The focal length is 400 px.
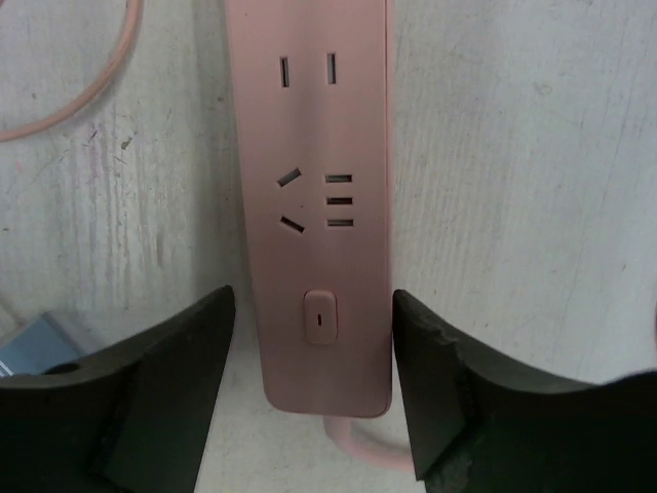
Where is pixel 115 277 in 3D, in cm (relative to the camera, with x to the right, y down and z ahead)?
(-7.6, 0.9, 14.2)

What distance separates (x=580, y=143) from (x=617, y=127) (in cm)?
1.7

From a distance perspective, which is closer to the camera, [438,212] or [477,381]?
[477,381]

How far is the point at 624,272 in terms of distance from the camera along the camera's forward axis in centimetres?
18.4

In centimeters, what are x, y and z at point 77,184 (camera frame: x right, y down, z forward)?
(-8.3, -2.3, 13.2)

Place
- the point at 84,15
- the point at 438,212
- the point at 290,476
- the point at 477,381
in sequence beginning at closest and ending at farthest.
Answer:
the point at 477,381, the point at 84,15, the point at 438,212, the point at 290,476

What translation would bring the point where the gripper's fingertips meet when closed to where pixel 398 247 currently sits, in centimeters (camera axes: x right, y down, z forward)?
(3.4, -1.9, 1.0)

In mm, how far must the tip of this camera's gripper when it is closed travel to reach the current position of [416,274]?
45

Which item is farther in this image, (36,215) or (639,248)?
(639,248)

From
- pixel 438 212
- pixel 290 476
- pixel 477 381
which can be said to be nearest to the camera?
pixel 477 381

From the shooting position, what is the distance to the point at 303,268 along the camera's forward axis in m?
0.121

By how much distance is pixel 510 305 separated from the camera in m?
0.177

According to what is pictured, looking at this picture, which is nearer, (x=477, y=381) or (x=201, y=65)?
(x=477, y=381)

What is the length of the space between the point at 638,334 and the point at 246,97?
0.212 metres

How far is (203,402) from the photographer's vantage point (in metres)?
0.117

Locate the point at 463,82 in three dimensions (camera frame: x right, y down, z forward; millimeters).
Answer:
(49, -62, 146)

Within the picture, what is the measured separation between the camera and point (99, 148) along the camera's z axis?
0.130 meters

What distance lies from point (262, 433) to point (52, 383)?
12.5 centimetres

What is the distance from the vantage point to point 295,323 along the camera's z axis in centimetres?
12.7

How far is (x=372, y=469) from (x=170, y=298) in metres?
0.122

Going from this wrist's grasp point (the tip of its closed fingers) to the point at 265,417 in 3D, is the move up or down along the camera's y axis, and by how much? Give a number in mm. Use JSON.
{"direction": "down", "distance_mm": 53}

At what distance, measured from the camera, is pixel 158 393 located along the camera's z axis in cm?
8.6

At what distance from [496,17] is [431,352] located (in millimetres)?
122

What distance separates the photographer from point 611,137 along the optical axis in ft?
0.537

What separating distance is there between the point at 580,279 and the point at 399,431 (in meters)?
0.107

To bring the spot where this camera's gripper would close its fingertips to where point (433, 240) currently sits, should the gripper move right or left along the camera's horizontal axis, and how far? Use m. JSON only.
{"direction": "right", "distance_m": 0.048}

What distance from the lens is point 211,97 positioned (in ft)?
0.433
